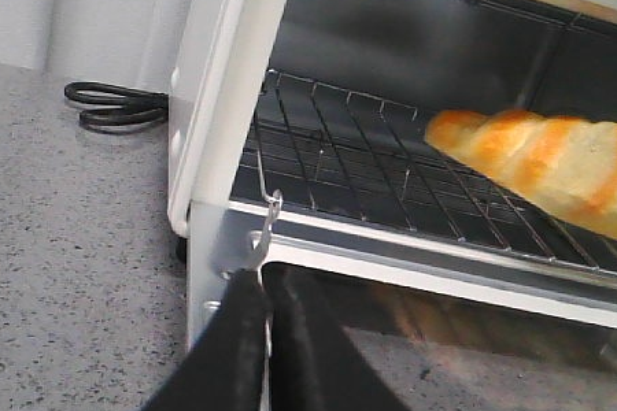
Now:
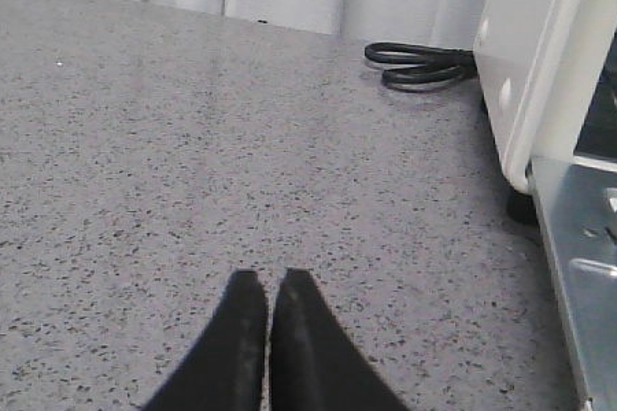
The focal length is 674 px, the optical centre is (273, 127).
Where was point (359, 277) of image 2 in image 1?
[9, 334]
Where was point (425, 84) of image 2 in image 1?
[124, 126]
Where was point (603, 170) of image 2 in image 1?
[253, 214]
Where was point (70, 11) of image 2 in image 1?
out of view
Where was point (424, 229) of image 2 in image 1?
[90, 277]
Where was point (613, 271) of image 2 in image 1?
hidden
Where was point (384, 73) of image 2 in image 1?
[82, 113]
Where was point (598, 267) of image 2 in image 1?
hidden
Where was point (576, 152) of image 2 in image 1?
[231, 198]
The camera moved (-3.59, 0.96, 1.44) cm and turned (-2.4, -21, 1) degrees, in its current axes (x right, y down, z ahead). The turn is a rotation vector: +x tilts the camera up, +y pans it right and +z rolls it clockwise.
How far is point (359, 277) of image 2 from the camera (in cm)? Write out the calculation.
In image 1: (9, 334)
Lens distortion: small
With the camera's turn undone = (9, 334) rotated by (2.4, 21, -1) degrees = (273, 293)
Shift in x = 273 − 359 = -86 px
Pixels from centre = 273 − 273 = 0 px
Depth = (focal length × move right − pixels from centre × move ahead) / shift = (674 × (-3.59) − 0 × 1.44) / (-86) = (-2419.66 − 0) / (-86) = -2419.66 / (-86) = 28.1 cm
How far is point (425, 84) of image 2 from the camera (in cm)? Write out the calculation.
In image 1: (124, 126)
Lens distortion: small
With the camera's turn undone = (124, 126) rotated by (2.4, 21, -1) degrees = (374, 98)
Shift in x = 374 − 425 = -51 px
Pixels from centre = 374 − 273 = 101 px
Depth = (focal length × move right − pixels from centre × move ahead) / shift = (674 × (-3.59) − 101 × 1.44) / (-51) = (-2419.66 − 145.44) / (-51) = -2565.1 / (-51) = 50.3 cm
